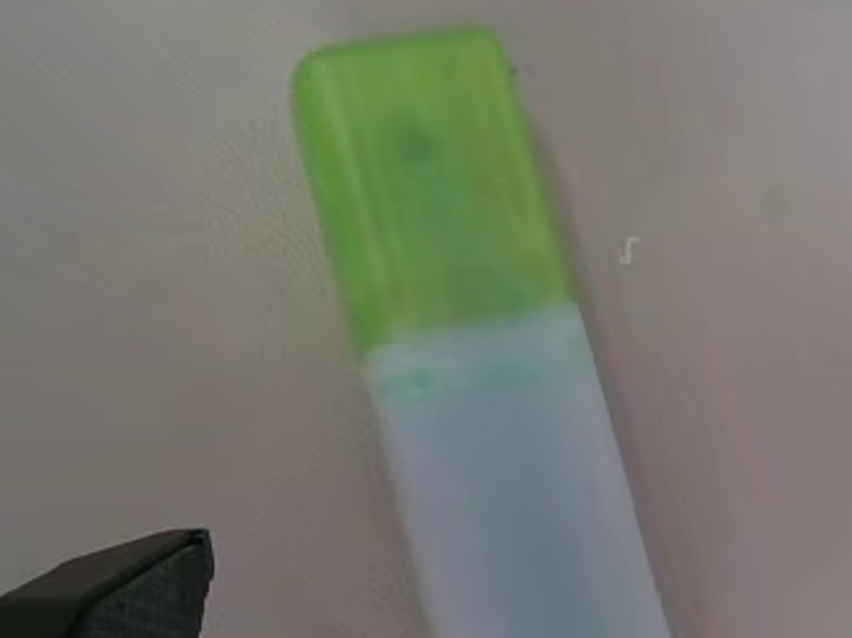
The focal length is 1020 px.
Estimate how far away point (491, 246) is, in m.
0.121
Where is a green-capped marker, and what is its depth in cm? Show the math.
Location: (437, 220)
Edge pixels: (415, 557), (629, 498)
Apparent size = √((629 - 415)² + (557 - 498)²) = 222 px
Real size ≈ 2.7 cm
Distance from the camera = focal length × real size / apparent size = 1020 × 2.7 / 222 = 12.4 cm
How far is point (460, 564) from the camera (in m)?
0.118
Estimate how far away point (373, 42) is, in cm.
12.3
